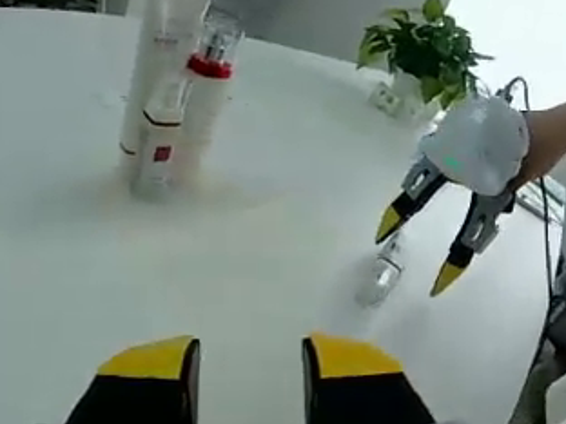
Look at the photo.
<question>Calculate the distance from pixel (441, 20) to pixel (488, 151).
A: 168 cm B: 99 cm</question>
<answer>B</answer>
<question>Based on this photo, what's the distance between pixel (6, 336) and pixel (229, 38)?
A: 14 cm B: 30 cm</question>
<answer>B</answer>
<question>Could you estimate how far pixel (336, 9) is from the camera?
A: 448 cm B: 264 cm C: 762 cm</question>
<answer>B</answer>
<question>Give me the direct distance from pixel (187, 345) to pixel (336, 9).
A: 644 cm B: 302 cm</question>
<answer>B</answer>
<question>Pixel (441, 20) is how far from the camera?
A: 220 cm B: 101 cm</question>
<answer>B</answer>
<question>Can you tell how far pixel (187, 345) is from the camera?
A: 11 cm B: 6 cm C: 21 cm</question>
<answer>A</answer>
